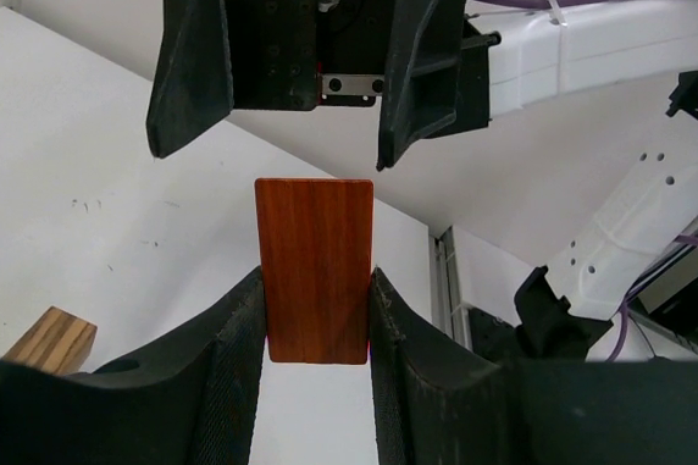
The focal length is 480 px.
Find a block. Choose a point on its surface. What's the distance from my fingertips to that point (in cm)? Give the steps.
Where the fingertips would meet: at (315, 276), depth: about 14.9 cm
Block: at (315, 223), depth: about 12.3 cm
Ahead = object depth - fingertip depth = 12.3 - 14.9 = -2.6 cm
Right of the fingertips: about 0.1 cm
Down from the fingertips: about -1.6 cm
Total distance = sqrt(ahead^2 + right^2 + down^2) = sqrt((-2.6)^2 + 0.1^2 + (-1.6)^2) = 3.1 cm
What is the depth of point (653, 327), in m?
0.87
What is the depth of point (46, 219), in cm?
43.2
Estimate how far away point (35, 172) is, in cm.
46.7
